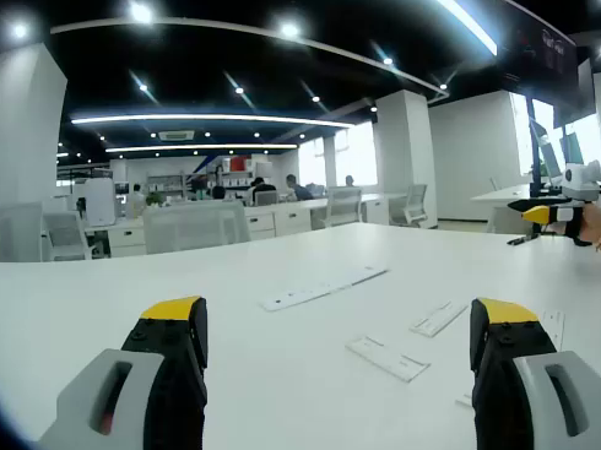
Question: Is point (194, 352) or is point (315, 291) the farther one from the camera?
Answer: point (315, 291)

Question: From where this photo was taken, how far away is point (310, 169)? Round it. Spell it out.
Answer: five hundred sixty-five centimetres

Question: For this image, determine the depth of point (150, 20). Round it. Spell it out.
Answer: one hundred seventy-one centimetres

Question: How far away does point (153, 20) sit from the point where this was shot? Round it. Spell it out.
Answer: one hundred seventy-three centimetres

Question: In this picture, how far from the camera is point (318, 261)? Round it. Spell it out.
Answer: seventy-eight centimetres

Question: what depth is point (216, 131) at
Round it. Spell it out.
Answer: five hundred forty-one centimetres

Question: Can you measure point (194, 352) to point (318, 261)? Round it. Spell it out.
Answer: seventy centimetres

